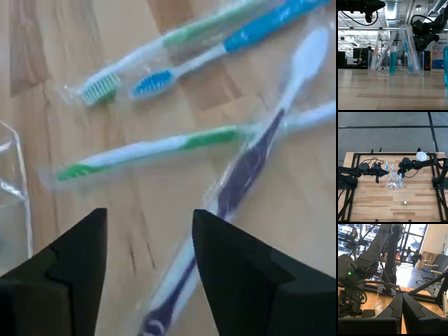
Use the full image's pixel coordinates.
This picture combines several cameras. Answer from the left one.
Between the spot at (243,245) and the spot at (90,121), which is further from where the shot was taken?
The spot at (90,121).
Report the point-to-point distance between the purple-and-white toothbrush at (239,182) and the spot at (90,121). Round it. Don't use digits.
Four inches.
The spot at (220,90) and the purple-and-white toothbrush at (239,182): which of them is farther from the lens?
The spot at (220,90).
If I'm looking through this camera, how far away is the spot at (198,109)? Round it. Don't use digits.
Seven inches.
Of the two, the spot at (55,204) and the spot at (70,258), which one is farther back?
The spot at (55,204).
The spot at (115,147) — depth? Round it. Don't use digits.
Seven inches.
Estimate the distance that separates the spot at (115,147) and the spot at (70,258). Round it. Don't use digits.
Five inches.
